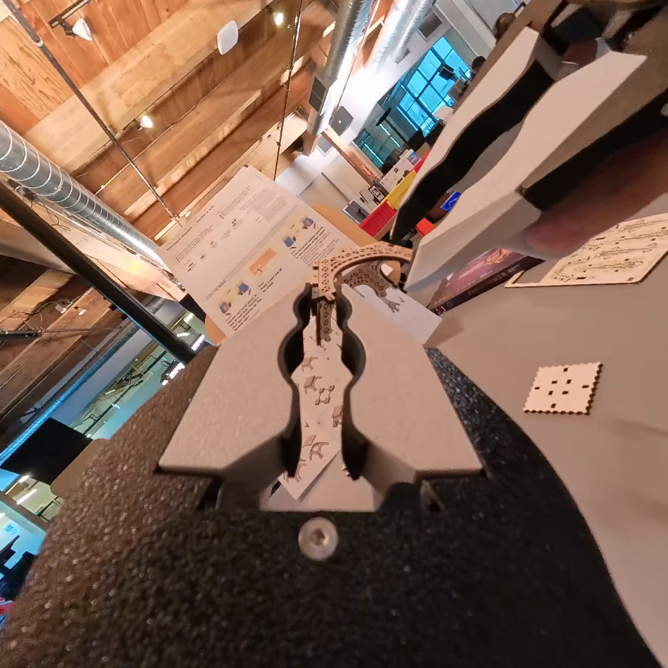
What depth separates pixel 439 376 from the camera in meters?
0.088

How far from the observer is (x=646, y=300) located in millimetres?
261

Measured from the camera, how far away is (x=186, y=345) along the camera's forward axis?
864 millimetres

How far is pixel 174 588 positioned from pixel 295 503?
44.9 cm

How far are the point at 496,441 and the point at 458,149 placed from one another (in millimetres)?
136

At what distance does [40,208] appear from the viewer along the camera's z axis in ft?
8.275

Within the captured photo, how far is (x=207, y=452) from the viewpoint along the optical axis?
0.219 feet

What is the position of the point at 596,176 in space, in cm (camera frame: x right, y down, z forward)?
(9.0, -5.5, 11.2)

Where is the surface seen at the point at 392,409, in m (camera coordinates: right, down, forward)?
(0.014, 0.018, 0.078)

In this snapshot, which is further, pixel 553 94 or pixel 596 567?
pixel 553 94

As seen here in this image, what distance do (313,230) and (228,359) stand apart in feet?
1.786

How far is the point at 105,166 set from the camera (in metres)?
3.525

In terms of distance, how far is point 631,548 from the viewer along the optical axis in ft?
0.553

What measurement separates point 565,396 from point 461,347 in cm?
16.5

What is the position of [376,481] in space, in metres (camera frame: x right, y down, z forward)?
(0.009, 0.033, 0.074)

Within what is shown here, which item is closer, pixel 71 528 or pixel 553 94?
pixel 71 528

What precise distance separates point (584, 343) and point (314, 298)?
0.845 feet

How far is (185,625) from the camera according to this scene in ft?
0.140

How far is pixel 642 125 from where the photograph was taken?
85 mm

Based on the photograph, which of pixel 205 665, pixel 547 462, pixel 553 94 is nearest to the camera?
pixel 205 665

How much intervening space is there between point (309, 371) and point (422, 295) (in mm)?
307

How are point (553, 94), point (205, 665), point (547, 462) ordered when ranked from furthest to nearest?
point (553, 94) → point (547, 462) → point (205, 665)
